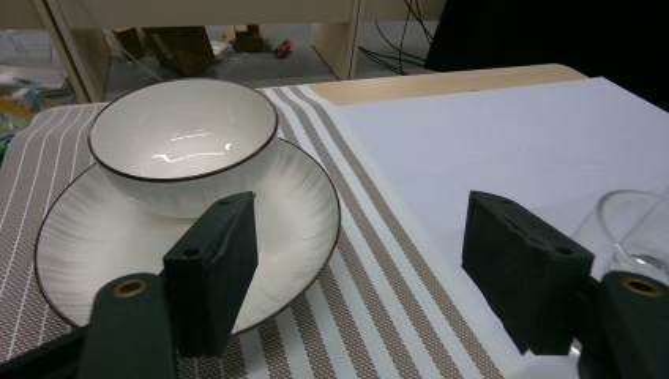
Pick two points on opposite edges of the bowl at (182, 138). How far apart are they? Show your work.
Actual size ~ 11.1 cm
Edges: (109, 180), (270, 104)
Apparent size = sqrt((270 - 109)**2 + (180 - 104)**2) = 178 px
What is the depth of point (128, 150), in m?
0.225
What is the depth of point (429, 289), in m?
0.232
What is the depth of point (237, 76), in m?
1.820
